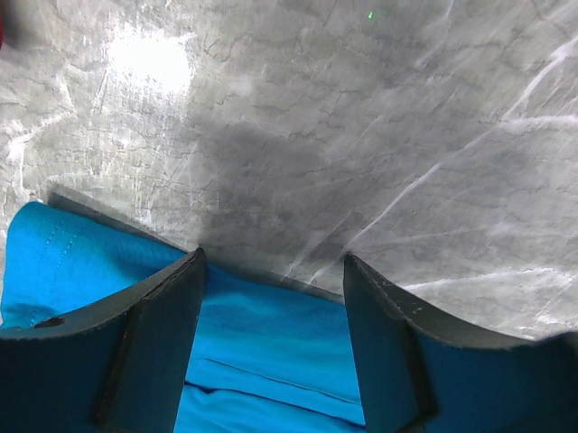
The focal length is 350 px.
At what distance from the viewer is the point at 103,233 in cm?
14.1

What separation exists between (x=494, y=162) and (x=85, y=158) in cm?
14.4

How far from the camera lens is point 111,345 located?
0.073m

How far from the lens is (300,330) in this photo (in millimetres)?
174

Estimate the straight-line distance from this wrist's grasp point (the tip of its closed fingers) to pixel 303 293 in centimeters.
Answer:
2.6

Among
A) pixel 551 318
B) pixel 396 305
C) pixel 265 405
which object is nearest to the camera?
pixel 396 305

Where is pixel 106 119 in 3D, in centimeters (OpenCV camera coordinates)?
(-6.1, -3.3, 11.7)

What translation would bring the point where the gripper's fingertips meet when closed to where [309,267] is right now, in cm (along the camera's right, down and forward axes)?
(1.5, 0.4, 0.5)

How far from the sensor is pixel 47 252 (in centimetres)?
13.9

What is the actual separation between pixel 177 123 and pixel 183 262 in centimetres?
4.9

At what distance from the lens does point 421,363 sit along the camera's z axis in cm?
6.4

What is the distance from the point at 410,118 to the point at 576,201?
7.4 cm

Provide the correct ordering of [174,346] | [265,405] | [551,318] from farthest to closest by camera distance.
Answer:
[265,405] → [551,318] → [174,346]

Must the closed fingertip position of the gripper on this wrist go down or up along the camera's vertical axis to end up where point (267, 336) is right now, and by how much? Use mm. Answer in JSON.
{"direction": "down", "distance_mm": 42}

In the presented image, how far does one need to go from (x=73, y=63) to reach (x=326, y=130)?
0.264 ft

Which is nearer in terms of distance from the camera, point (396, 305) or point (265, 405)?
point (396, 305)

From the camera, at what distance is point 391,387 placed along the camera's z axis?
0.268ft

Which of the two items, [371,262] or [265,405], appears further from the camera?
[265,405]

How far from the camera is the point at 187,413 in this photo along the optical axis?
0.702ft

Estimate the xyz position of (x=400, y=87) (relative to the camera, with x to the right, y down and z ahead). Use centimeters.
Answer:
(3.4, -4.0, 10.7)

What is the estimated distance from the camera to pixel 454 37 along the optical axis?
9.8 cm

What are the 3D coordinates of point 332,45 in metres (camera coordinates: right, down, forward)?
(0.013, -0.050, 0.101)

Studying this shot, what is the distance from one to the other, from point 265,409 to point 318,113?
180 millimetres

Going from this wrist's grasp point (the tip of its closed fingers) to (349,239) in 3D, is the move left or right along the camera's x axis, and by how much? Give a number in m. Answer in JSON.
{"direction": "right", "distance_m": 0.031}

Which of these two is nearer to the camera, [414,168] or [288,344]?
[414,168]

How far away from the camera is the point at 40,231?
0.135 m

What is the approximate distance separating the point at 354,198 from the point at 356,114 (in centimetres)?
3.2
